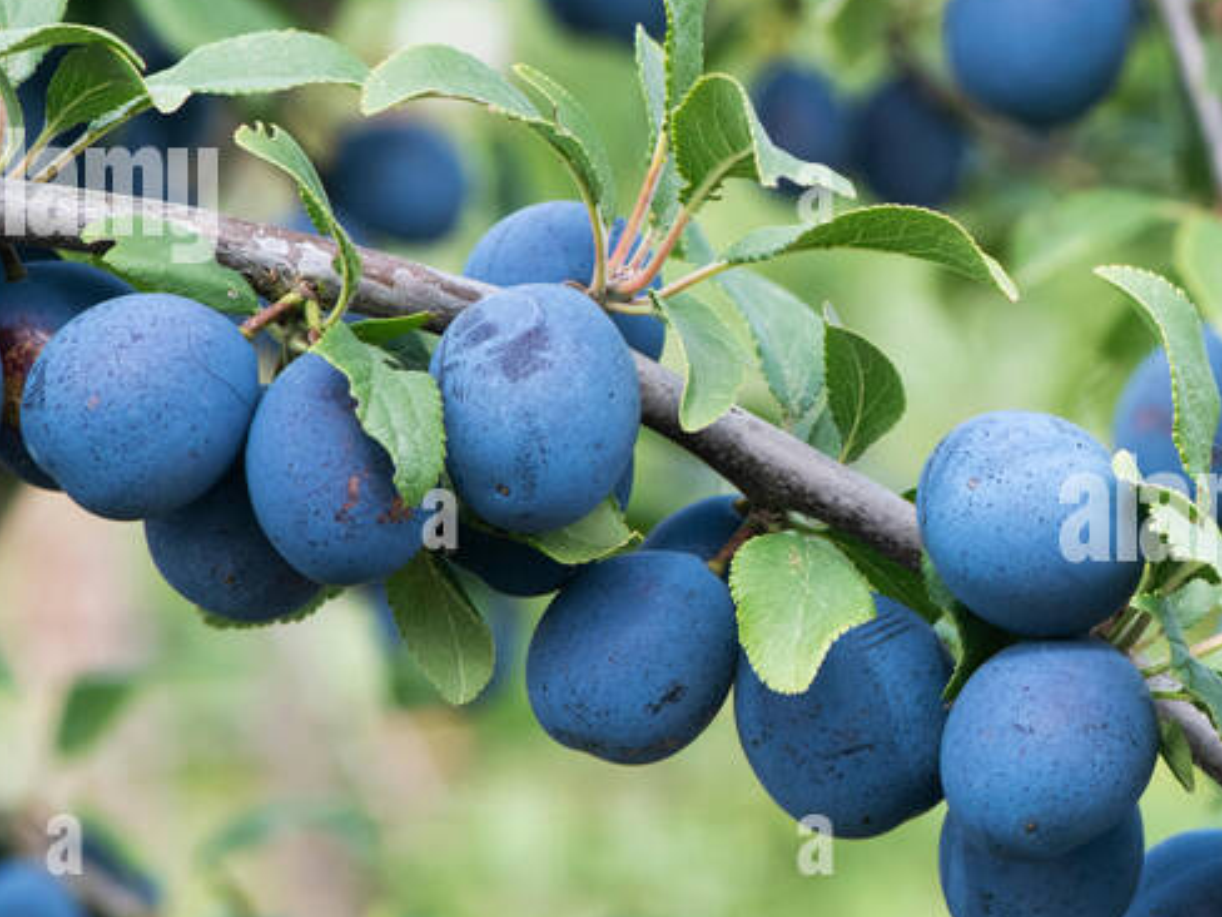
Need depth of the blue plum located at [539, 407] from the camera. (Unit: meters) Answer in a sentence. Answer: The z-distance from the camera to the blue plum located at [539, 407] is 0.518 m.
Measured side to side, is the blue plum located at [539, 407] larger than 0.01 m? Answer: yes
